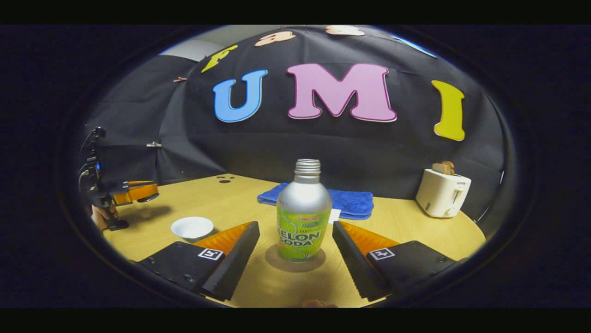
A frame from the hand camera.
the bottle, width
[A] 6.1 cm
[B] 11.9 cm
A
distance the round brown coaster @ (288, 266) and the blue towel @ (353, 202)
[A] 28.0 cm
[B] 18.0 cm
A
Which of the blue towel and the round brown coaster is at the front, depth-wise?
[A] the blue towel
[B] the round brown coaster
B
